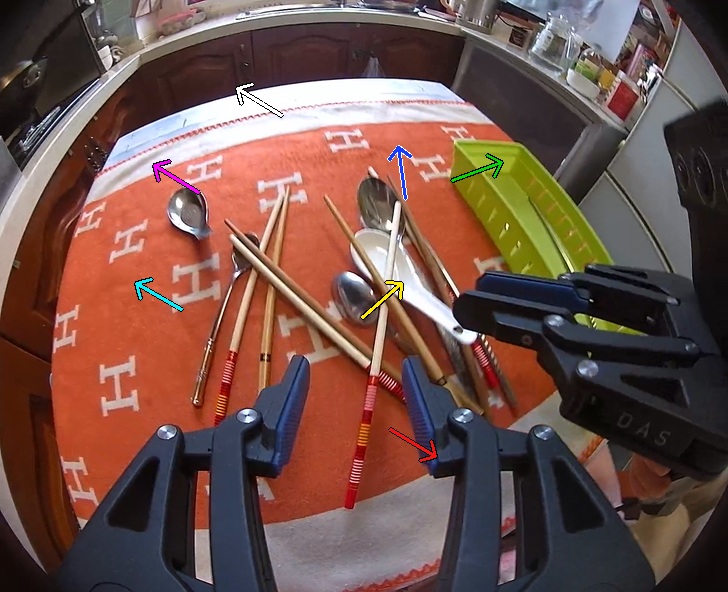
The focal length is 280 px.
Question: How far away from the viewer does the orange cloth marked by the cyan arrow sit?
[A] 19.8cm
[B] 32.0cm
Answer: A

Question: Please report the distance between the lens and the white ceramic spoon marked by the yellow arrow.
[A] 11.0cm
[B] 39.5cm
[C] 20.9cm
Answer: C

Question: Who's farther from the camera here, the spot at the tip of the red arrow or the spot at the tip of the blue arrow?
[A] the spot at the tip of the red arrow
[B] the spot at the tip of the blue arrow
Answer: B

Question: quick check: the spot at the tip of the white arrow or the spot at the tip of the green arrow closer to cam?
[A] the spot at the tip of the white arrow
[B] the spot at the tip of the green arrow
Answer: B

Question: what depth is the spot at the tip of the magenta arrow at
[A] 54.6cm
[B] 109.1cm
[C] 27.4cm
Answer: C

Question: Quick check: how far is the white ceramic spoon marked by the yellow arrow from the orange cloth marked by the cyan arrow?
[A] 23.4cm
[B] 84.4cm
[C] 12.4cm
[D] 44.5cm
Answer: A

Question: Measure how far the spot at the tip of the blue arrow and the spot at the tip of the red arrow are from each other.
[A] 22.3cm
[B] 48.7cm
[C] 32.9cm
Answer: C

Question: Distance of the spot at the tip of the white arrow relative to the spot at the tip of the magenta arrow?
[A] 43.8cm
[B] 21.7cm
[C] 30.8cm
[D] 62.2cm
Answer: D

